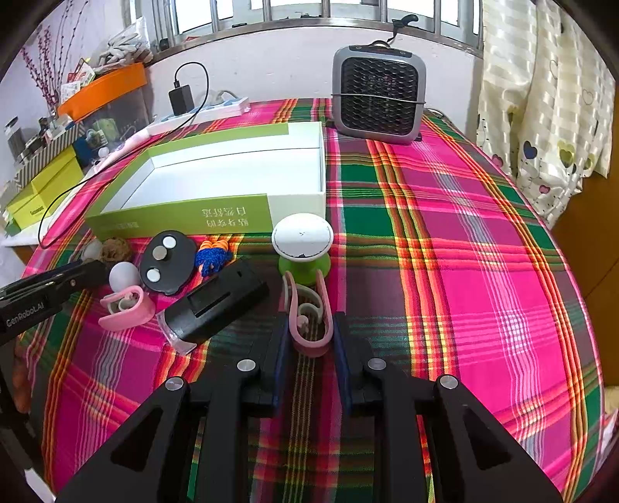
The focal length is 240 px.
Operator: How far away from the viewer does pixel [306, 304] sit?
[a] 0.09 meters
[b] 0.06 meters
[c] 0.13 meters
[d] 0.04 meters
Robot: [c]
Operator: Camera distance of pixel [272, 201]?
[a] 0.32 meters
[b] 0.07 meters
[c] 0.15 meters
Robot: [c]
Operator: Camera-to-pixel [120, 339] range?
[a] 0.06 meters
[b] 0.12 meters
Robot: [b]
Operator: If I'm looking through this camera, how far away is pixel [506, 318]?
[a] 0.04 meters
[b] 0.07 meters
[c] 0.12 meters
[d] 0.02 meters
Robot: [c]
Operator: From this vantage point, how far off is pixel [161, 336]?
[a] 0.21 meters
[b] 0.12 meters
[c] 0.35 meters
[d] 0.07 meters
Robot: [b]
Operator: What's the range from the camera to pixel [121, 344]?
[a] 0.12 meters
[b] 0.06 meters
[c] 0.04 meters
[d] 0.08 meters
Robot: [a]
